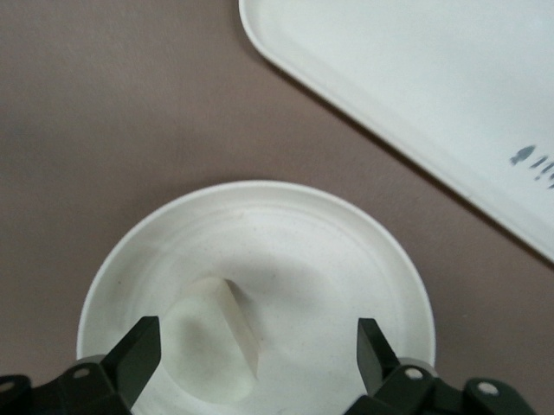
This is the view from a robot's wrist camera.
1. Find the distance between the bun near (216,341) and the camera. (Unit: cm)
It's about 16.5 cm away.
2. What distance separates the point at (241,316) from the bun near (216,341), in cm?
My estimate is 3.3 cm.
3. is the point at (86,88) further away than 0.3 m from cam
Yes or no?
No
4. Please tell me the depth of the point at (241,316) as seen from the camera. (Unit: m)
Looks like 0.197 m.
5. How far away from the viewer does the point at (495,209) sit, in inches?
The point at (495,209) sits about 8.0 in away.
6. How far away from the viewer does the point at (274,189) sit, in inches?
That's 7.3 in.
